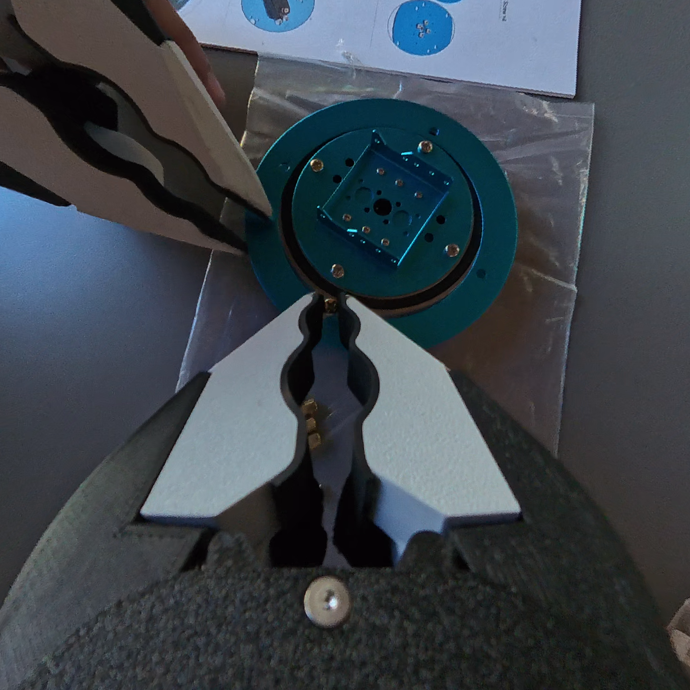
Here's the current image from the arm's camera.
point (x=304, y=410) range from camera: 16.8 cm
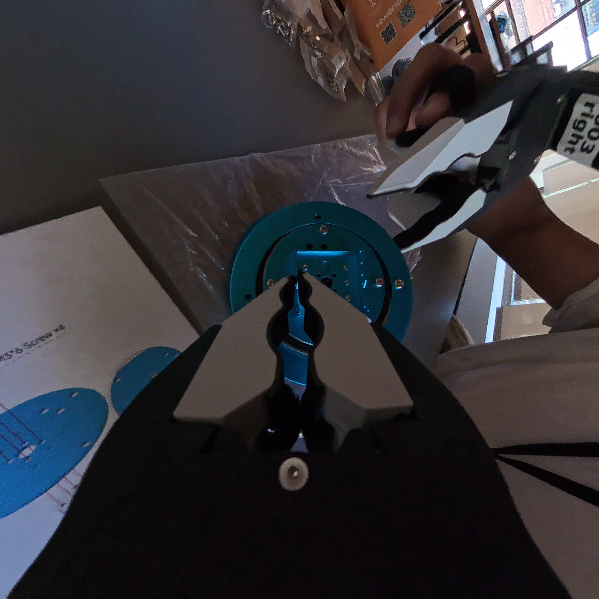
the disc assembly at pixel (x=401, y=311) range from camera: 16.5 cm
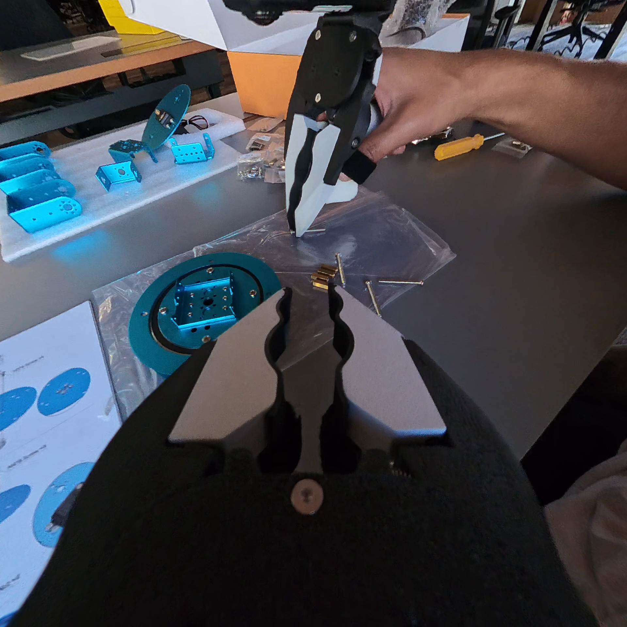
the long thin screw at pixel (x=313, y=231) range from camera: 28.2 cm
